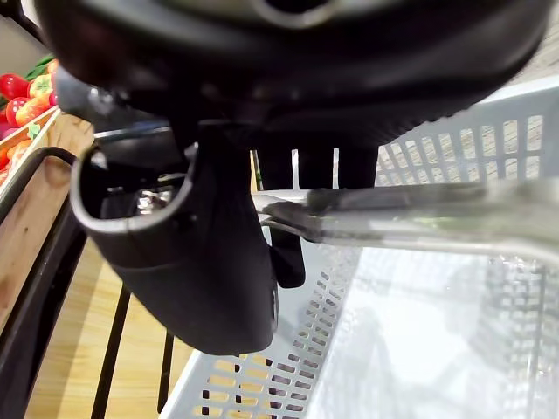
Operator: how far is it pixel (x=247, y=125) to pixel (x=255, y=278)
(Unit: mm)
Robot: About 46 millimeters.
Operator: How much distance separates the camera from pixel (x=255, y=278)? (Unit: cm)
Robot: About 8.3 centimeters.
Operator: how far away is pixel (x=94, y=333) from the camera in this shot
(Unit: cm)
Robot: About 36.6 centimeters.
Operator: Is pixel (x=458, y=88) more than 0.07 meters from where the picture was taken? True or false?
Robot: False.
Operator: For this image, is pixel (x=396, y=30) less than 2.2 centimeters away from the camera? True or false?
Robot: False.
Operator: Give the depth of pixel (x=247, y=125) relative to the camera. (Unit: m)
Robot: About 0.061 meters.
